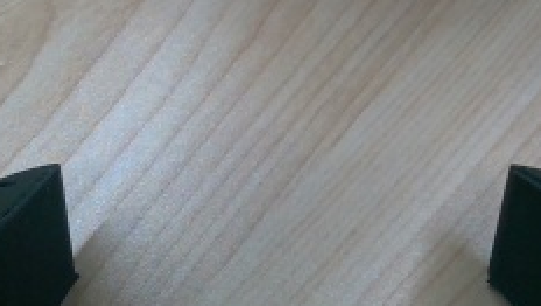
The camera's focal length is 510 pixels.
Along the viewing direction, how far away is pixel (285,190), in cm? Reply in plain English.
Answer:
The distance between the lens and pixel (285,190) is 11.5 cm.
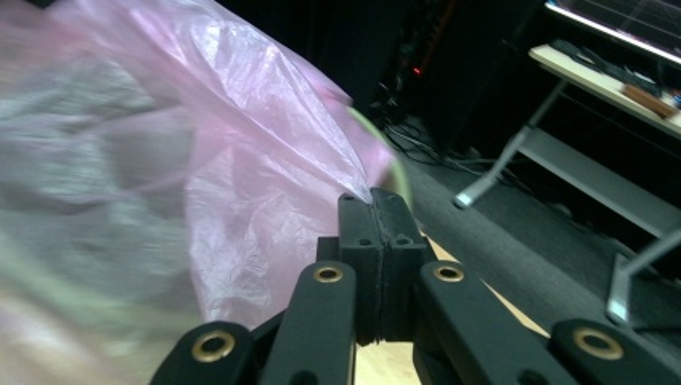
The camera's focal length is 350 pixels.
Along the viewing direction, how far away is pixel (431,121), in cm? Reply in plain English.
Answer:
The distance between the lens and pixel (431,121) is 190.3 cm.
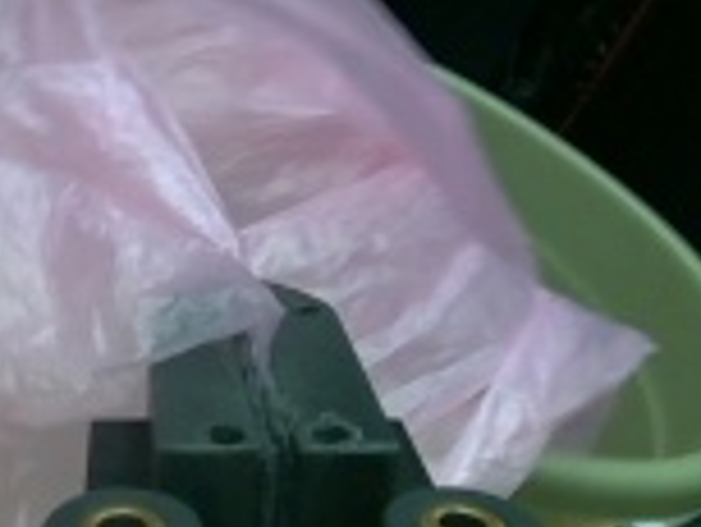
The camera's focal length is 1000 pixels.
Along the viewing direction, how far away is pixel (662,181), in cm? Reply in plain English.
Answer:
The distance between the lens and pixel (662,181) is 186.0 cm.
